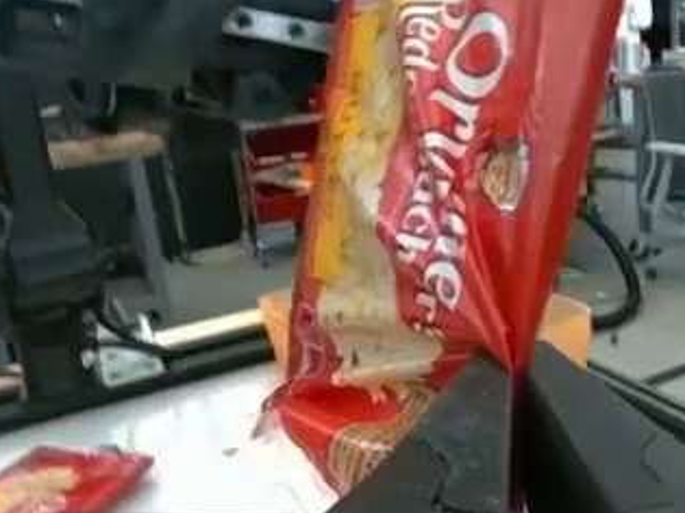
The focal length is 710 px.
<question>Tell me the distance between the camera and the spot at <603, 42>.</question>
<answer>about 9.3 cm</answer>
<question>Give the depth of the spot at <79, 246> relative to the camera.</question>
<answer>about 60.8 cm</answer>
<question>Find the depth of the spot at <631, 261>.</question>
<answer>about 313.0 cm</answer>
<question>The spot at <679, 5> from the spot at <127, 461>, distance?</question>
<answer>about 550.6 cm</answer>
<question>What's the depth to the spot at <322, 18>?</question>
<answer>about 27.2 cm</answer>
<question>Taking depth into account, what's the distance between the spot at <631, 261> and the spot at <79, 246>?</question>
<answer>about 297.0 cm</answer>
